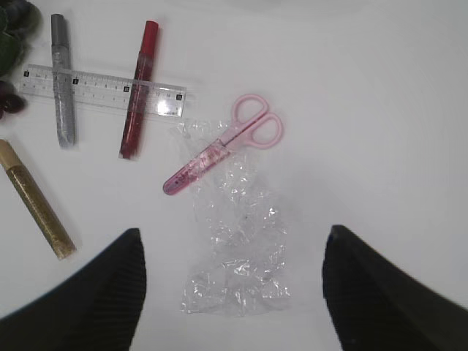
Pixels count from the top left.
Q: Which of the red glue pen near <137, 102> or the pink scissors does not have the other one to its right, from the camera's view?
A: The pink scissors.
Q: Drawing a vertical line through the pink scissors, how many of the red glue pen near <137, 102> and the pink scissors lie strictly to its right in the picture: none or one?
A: None.
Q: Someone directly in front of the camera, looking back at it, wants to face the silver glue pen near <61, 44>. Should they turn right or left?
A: Right.
